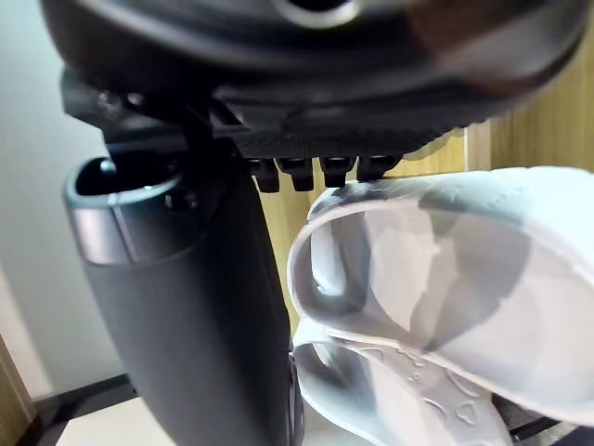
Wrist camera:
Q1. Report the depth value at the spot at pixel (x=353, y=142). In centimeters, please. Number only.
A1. 6.8

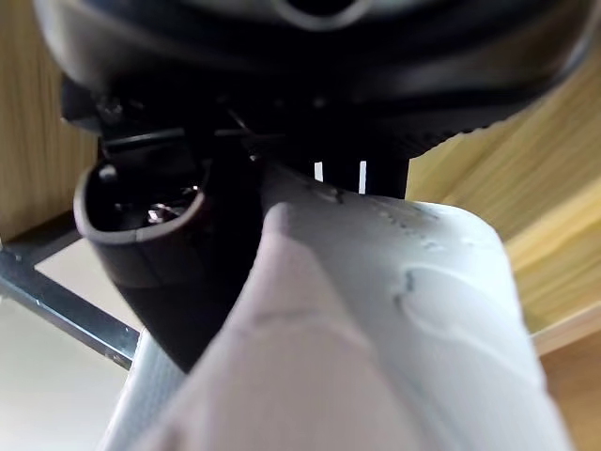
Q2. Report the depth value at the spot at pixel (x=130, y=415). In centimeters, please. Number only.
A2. 6.5

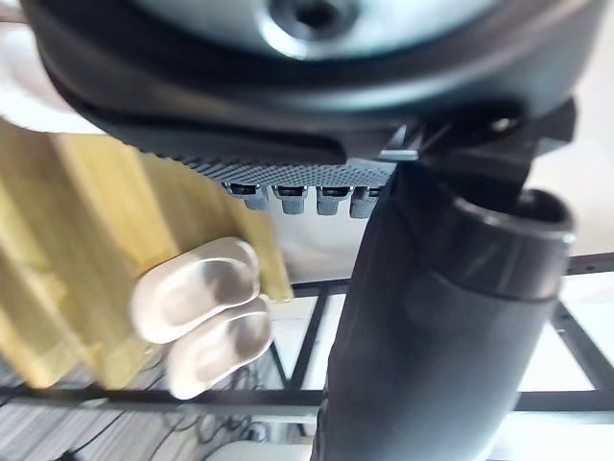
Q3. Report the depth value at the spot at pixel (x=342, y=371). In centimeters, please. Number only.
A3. 6.2

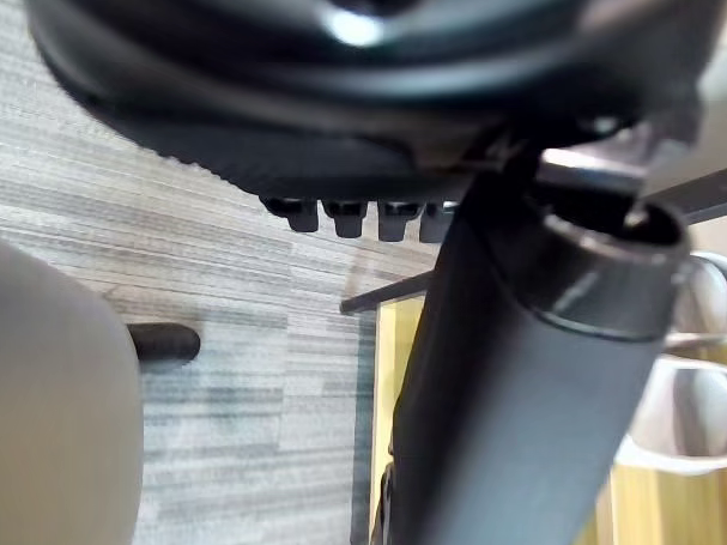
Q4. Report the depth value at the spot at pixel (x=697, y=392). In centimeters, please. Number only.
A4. 27.3

